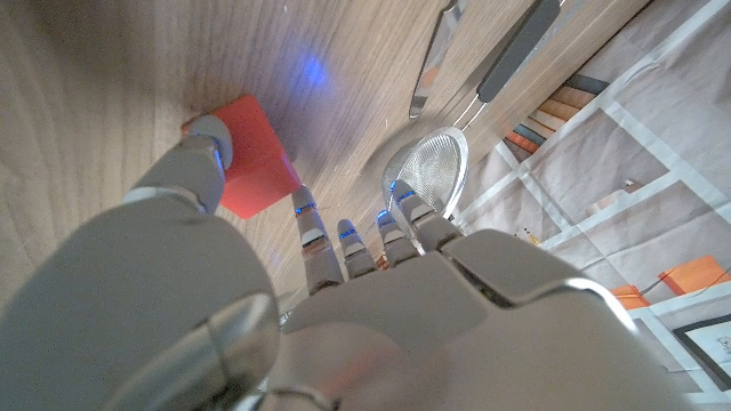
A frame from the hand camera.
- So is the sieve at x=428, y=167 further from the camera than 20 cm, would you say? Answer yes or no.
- yes
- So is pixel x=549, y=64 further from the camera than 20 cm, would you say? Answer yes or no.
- yes
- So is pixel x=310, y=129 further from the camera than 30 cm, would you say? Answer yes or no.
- no
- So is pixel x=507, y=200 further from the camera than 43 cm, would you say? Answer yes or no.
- yes
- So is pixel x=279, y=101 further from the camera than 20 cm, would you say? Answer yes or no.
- no
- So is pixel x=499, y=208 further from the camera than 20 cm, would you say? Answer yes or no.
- yes
